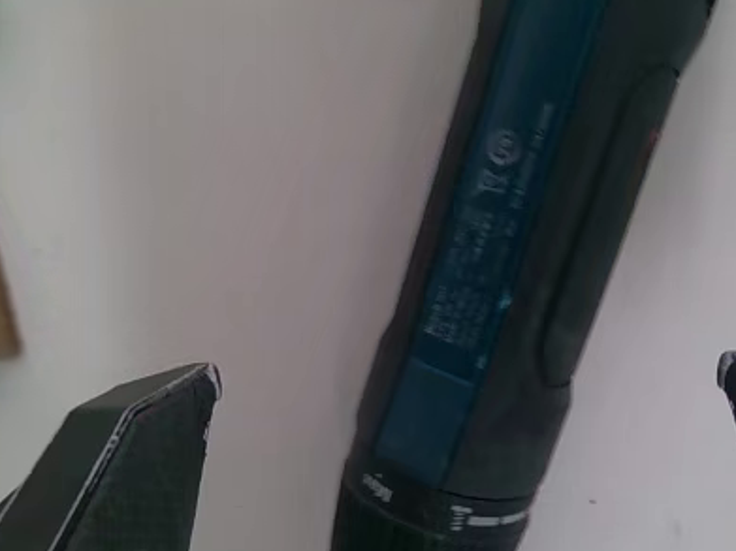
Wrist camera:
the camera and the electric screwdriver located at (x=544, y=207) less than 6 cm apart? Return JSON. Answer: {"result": false}
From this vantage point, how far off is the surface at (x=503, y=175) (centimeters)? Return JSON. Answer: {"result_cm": 12.0}
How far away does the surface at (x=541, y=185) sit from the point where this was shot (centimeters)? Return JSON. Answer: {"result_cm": 11.8}
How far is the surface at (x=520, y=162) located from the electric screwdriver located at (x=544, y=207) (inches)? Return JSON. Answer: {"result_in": 0.3}
